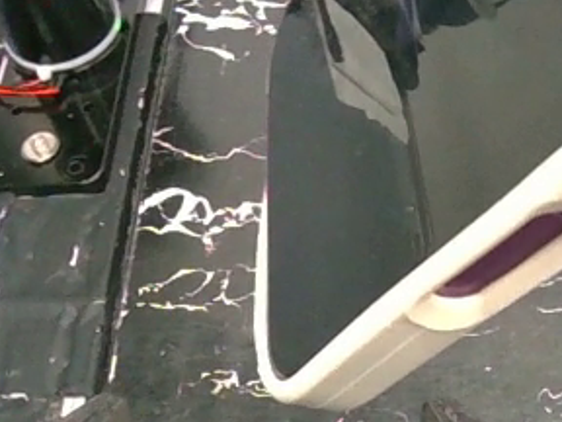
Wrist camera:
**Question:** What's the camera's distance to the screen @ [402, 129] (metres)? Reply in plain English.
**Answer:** The screen @ [402, 129] appears at a camera distance of 0.096 m.

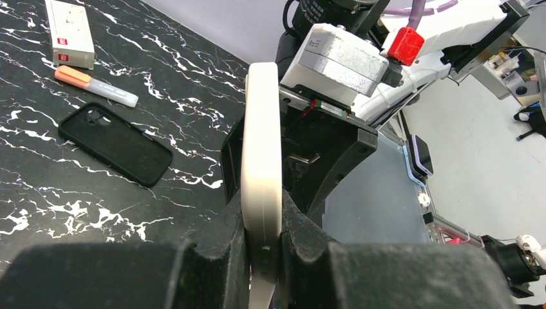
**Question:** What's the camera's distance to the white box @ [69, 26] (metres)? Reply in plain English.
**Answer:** The white box @ [69, 26] appears at a camera distance of 0.441 m.

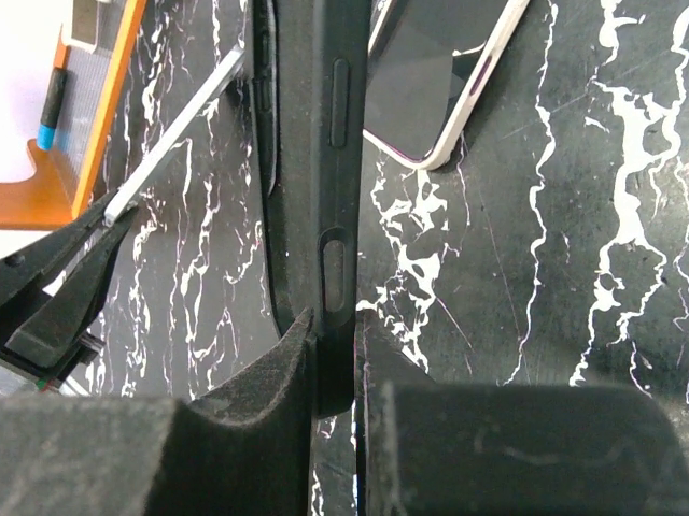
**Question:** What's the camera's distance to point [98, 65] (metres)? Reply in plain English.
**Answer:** Point [98, 65] appears at a camera distance of 0.524 m.

